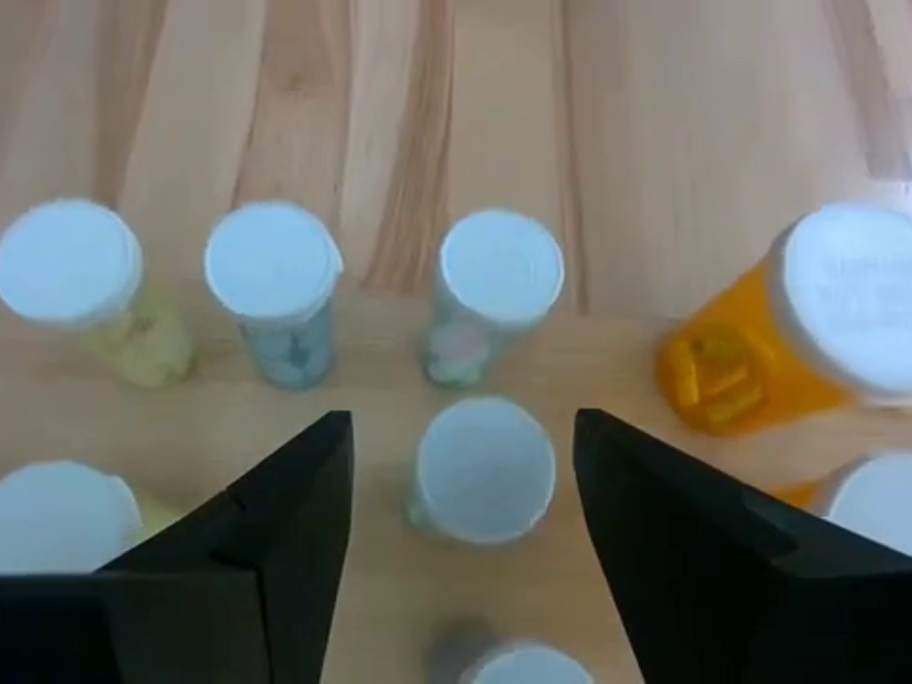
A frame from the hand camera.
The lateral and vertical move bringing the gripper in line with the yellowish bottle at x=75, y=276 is 0.076 meters to the left and 0.025 meters up.
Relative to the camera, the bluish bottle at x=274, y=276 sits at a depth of 0.123 meters.
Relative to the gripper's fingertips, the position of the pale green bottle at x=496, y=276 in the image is higher.
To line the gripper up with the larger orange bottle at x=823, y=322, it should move 0.073 meters to the right and 0.015 meters up.
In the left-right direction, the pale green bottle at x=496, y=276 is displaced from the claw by 0.005 meters to the right.
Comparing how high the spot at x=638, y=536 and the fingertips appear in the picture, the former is lower.
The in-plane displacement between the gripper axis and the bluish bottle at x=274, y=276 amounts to 0.039 meters to the left and 0.024 meters up.
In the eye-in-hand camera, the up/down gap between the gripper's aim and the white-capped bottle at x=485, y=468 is 0.006 meters down.
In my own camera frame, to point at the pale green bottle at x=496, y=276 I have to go up.
